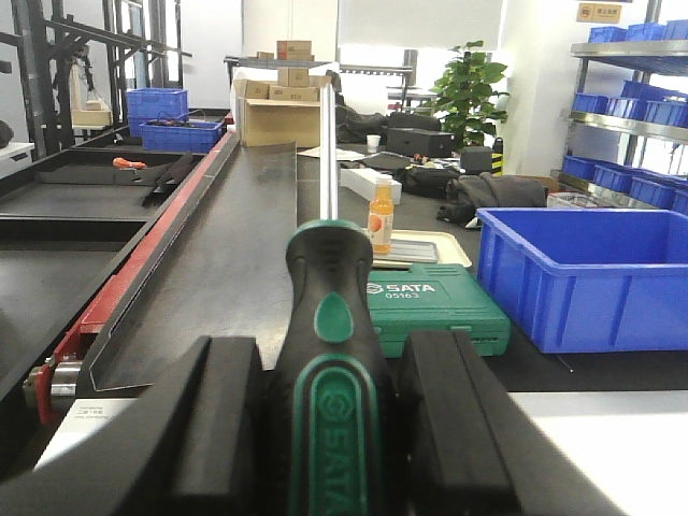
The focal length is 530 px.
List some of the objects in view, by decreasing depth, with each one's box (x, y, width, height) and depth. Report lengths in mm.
blue plastic bin: [141, 121, 82, 32]; 2993 mm
white paper cup: [367, 134, 14, 18]; 2764 mm
cardboard box: [269, 85, 50, 16]; 2719 mm
black case: [386, 128, 69, 30]; 2646 mm
orange drink bottle: [368, 176, 27, 79]; 1314 mm
green tool case: [368, 263, 143, 95]; 963 mm
blue plastic bin: [477, 209, 211, 144]; 887 mm

